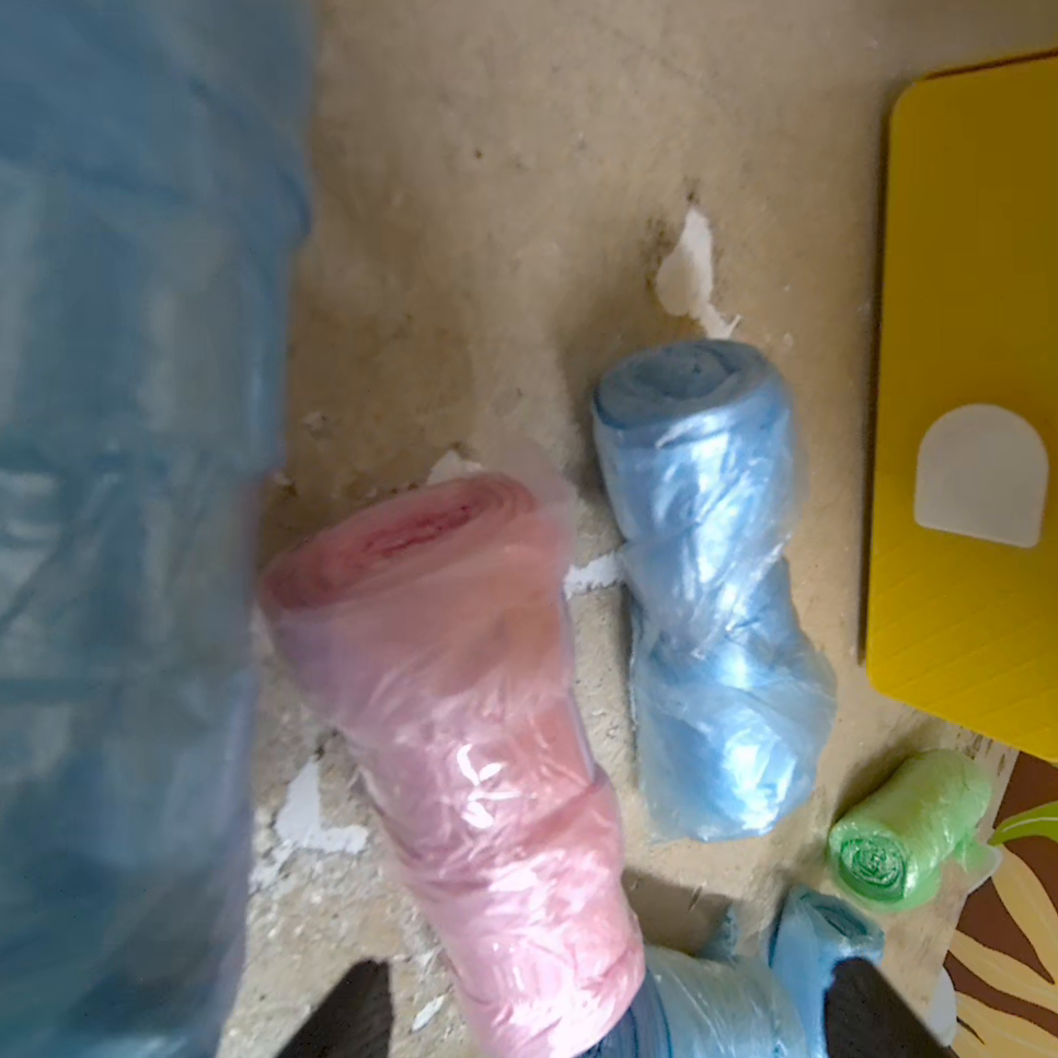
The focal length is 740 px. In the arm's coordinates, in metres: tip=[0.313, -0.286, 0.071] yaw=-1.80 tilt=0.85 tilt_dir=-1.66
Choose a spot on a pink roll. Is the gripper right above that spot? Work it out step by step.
Pink roll: at (475, 738)
Going straight down, the gripper lands at: (487, 897)
Error right in the image ≈ 0.000 m
Error up in the image ≈ 0.026 m
Image right, in the arm's axes = (cos(yaw), sin(yaw)) = (cos(-1.80), sin(-1.80)) = (-0.227, -0.974)
Image up, in the arm's axes = (-sin(yaw), cos(yaw)) = (0.974, -0.227)
Move = error right × image right + error up × image up = 0.000 × (-0.227, -0.974) + 0.026 × (0.974, -0.227) = (0.025, -0.006) m
New position = tip + move = (0.313, -0.286) + (0.025, -0.006) = (0.338, -0.292) m
Length of the move = √(0.025² + (-0.006)²) = 0.026 m
Lined up (within 0.02 m)? 0.026 ≥ 0.02, so no
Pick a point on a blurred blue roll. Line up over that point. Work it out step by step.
Blurred blue roll: at (10, 512)
Going straight down, the gripper lands at: (487, 897)
Error right in the image ≈ -0.042 m
Error up in the image ≈ 0.065 m
Image right, in the arm's axes = (cos(yaw), sin(yaw)) = (cos(-1.80), sin(-1.80)) = (-0.227, -0.974)
Image up, in the arm's axes = (-sin(yaw), cos(yaw)) = (0.974, -0.227)
Move = error right × image right + error up × image up = -0.042 × (-0.227, -0.974) + 0.065 × (0.974, -0.227) = (0.073, 0.026) m
New position = tip + move = (0.313, -0.286) + (0.073, 0.026) = (0.386, -0.260) m
Length of the move = √(0.073² + 0.026²) = 0.077 m
Lined up before the move (within 0.02 m)? 0.077 ≥ 0.02, so no
